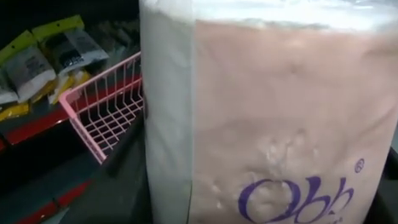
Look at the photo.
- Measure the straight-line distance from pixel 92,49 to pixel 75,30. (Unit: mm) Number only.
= 111
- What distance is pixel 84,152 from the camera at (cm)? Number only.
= 124.2
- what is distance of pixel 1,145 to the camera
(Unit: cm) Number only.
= 83.5
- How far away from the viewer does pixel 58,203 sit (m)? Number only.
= 1.146
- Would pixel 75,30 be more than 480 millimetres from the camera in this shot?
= Yes
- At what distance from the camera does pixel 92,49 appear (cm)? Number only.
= 92.0
